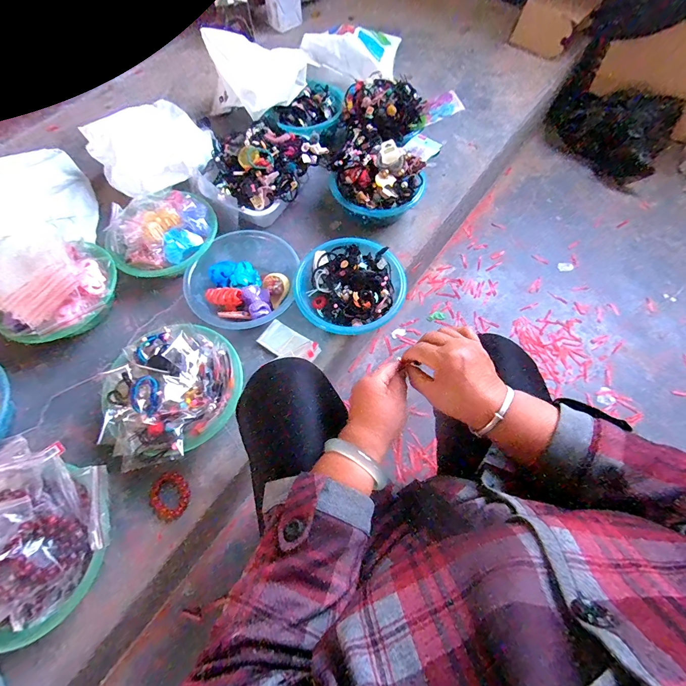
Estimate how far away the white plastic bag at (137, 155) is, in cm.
84.4
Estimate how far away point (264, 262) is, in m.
0.698
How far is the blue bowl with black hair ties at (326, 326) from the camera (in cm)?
72.0
